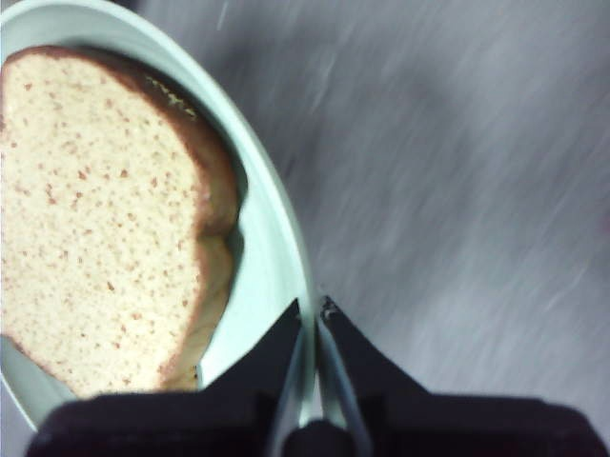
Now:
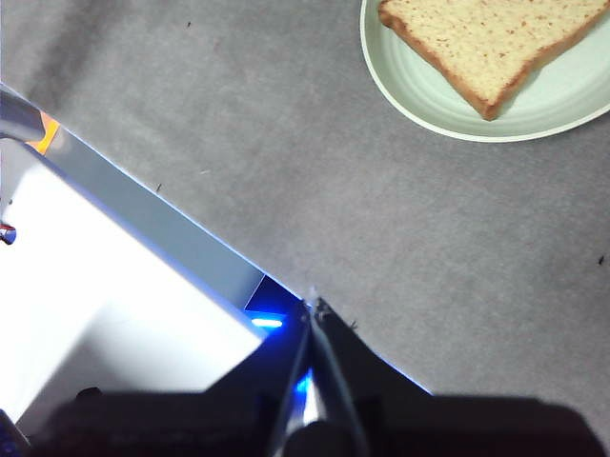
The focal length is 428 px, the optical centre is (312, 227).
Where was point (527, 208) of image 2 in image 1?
hidden
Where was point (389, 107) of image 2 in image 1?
hidden
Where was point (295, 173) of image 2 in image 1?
hidden
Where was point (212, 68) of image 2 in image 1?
out of view
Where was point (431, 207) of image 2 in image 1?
hidden
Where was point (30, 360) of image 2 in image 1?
out of view
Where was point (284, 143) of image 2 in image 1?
hidden
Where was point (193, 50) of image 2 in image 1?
out of view
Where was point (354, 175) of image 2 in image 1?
hidden
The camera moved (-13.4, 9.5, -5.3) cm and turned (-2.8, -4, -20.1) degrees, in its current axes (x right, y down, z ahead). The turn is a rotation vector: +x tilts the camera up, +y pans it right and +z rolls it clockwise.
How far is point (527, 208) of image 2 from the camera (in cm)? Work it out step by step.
Match in image 1: hidden, so can't triangulate
Depth ≈ 28.2 cm
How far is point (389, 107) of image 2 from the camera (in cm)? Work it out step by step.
Match in image 1: hidden, so can't triangulate
Depth ≈ 32.6 cm
